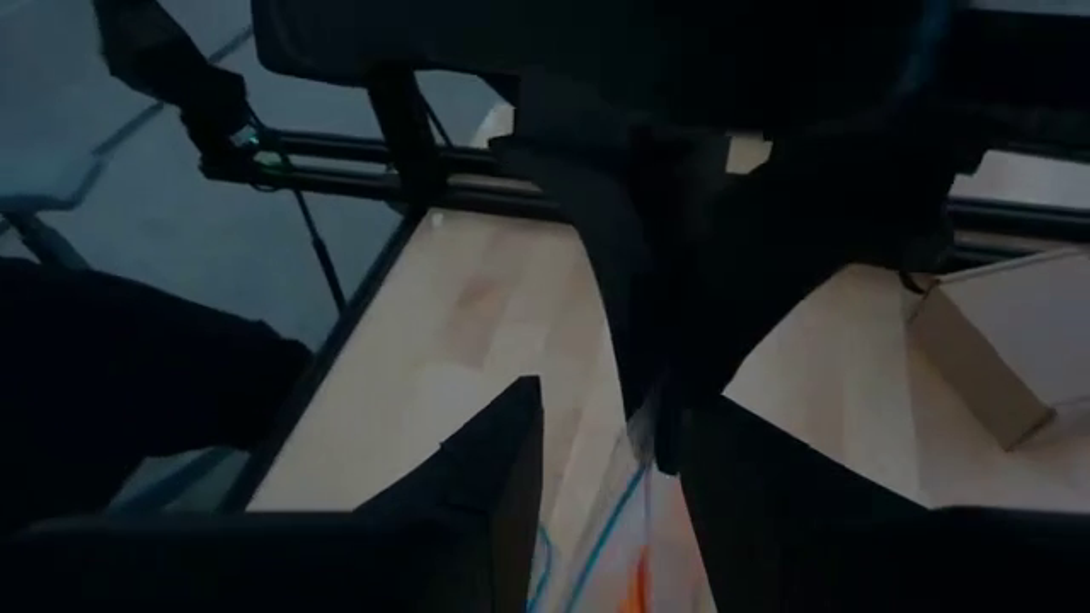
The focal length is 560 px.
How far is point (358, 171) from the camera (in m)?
0.58
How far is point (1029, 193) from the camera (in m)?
0.47
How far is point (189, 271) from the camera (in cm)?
165.4
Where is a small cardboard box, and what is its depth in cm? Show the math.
Position in the image: (1000, 320)
Opposite edges: (993, 266), (1032, 437)
Span in pixels = sqrt((1032 - 993)^2 + (437 - 266)^2) = 175 px
Physical span ≈ 11.4 cm
Distance from the camera = focal length * physical span / span in pixels = 560 * 11.4 / 175 = 36.5 cm
